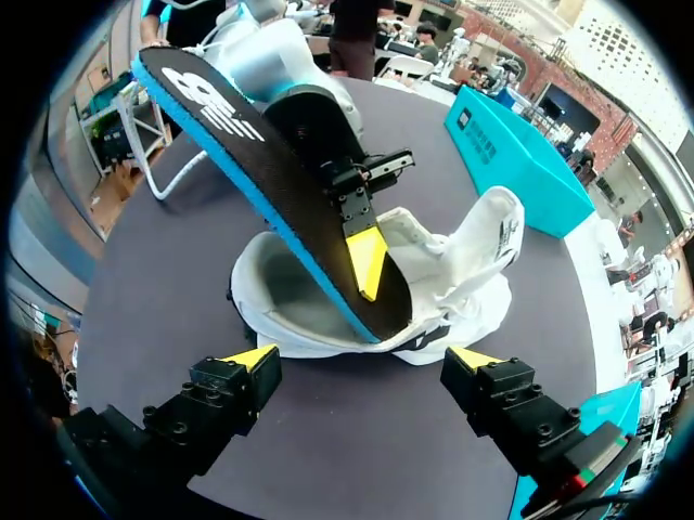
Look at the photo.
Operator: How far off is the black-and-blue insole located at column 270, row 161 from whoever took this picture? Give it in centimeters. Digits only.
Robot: 8.4
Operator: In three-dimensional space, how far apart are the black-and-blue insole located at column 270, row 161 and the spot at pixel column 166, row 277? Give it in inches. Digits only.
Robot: 9.0
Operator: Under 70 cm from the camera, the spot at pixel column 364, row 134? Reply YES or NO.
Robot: YES
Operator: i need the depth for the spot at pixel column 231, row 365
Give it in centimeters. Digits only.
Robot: 7.0
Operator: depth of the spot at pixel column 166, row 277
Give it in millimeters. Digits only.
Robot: 194
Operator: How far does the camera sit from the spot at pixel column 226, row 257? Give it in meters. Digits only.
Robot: 0.226
